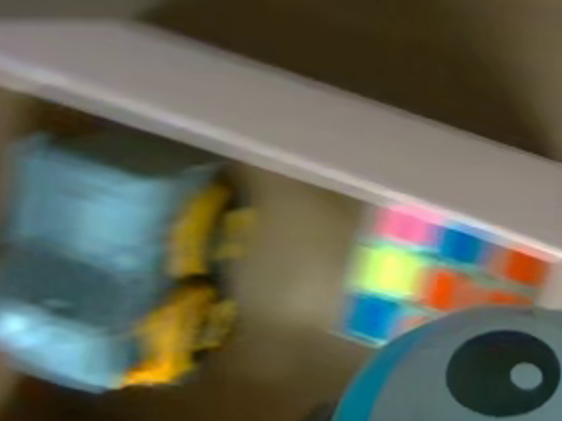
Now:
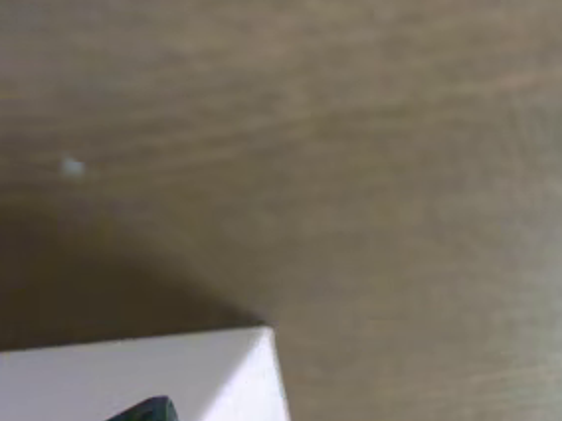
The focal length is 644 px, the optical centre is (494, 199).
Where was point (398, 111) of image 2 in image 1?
out of view
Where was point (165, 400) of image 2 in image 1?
on the gripper
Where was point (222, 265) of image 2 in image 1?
[560, 95]
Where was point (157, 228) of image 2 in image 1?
[525, 37]
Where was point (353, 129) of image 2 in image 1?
out of view
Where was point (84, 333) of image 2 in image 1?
[406, 97]
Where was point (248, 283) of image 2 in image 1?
out of view
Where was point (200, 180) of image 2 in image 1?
out of view
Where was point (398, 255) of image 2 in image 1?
out of view
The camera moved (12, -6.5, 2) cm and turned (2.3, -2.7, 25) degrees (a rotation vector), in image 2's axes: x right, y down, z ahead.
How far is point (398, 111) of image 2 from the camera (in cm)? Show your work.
Same point in image 1: out of view, so can't triangulate
Depth by eye ≈ 22.3 cm
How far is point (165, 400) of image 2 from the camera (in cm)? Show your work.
Same point in image 1: it moves with the camera, so can't triangulate
Depth by eye ≈ 9.1 cm
